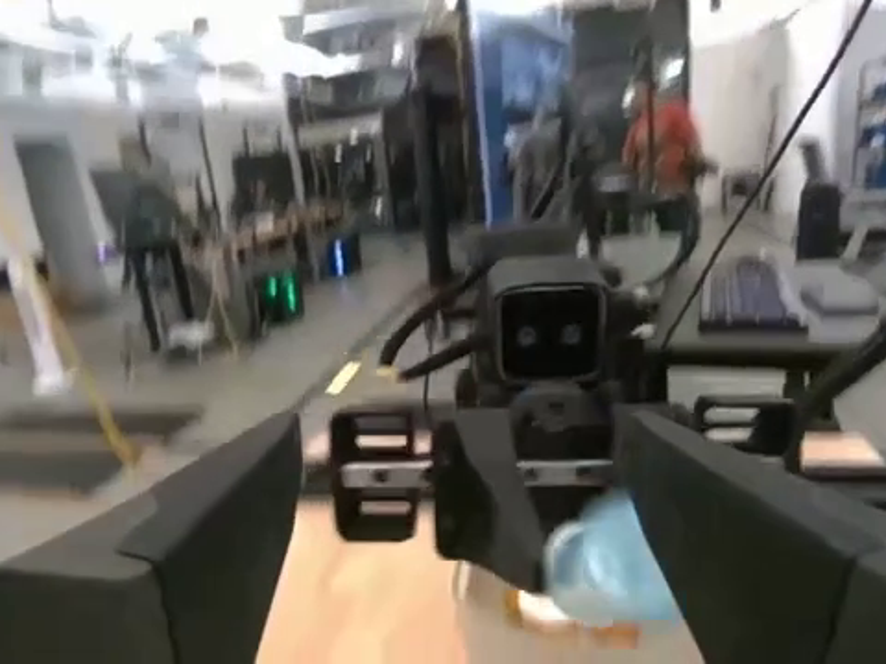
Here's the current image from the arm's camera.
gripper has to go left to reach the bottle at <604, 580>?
no
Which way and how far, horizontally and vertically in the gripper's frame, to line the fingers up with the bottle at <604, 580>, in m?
right: 0.037, then down: 0.049
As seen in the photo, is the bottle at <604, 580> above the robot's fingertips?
no
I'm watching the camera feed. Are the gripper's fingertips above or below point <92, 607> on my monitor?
above
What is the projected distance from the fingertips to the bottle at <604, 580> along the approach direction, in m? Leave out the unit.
0.019
